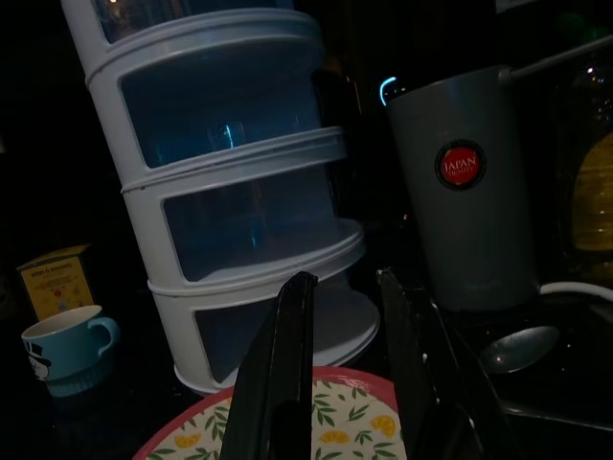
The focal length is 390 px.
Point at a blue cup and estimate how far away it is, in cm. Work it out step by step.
Position in the image: (69, 345)
Edge pixels: (33, 367), (119, 334)
Apparent size = √((119 - 33)² + (367 - 334)²) = 92 px
Physical size ≈ 10.1 cm
Depth = focal length · physical size / apparent size = 390 · 10.1 / 92 = 42.8 cm
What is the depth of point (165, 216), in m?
0.332
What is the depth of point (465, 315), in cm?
40.1
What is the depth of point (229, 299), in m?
0.325
